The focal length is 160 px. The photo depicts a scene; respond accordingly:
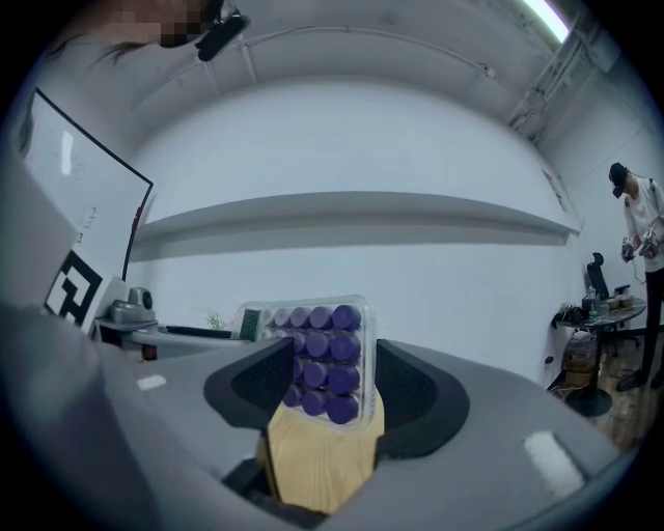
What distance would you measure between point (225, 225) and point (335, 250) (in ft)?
1.825

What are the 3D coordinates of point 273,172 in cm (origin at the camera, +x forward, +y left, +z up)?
(56.1, 24.5, 36.4)

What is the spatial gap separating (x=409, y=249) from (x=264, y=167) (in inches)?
28.36

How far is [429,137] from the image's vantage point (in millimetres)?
655

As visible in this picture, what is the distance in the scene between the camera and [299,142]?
2.009 feet

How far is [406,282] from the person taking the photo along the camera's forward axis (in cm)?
61.4

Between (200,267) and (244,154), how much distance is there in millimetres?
582

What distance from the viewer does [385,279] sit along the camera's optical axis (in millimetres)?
618

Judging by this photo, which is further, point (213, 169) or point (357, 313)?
point (213, 169)

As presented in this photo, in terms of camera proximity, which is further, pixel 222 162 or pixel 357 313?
pixel 222 162

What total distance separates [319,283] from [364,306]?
20.56 inches

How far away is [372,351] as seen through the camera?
86mm

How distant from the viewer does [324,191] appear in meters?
0.533

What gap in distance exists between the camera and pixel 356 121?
2.186 feet

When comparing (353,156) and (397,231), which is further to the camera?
(397,231)

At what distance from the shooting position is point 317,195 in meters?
0.550

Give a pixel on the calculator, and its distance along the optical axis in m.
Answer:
[321,358], 0.091 m

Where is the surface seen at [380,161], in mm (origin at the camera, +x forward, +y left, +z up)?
(581, -196, 428)

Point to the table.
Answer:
(316, 462)
